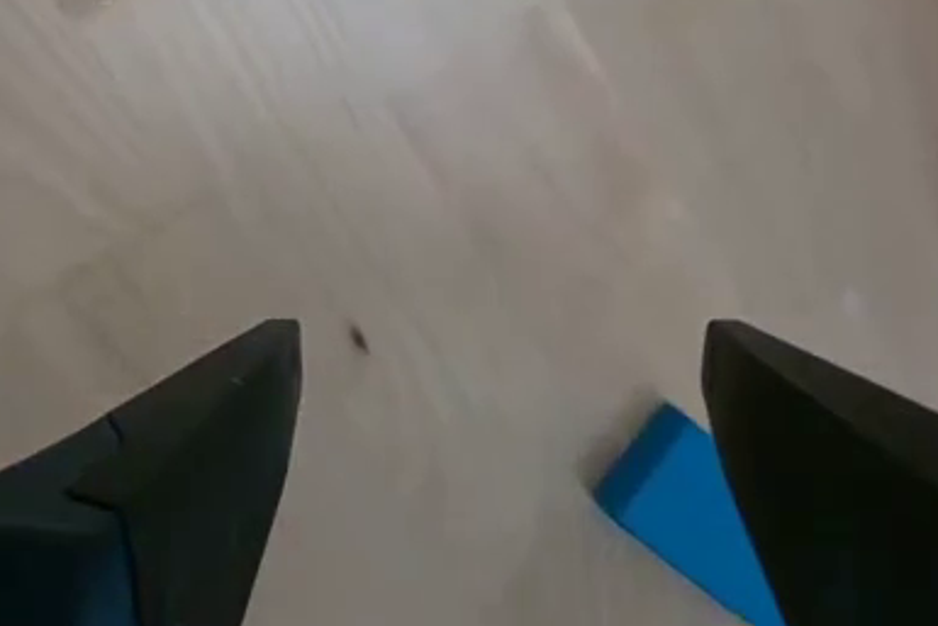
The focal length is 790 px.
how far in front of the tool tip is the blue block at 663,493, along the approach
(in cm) I'd say 4.9 cm.
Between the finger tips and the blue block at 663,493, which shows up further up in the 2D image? In the 2D image, the finger tips appear further up.
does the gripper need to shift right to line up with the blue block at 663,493 Yes.
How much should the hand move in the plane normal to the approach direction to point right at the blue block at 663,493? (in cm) The gripper should go 4.3 cm right and 6.7 cm down.
